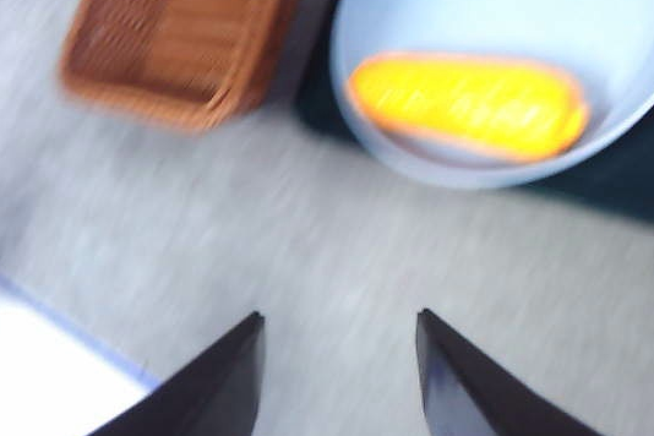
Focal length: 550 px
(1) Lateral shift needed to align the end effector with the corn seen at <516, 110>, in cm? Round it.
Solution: 9 to the right
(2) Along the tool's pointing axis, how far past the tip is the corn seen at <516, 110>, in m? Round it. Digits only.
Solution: 0.16
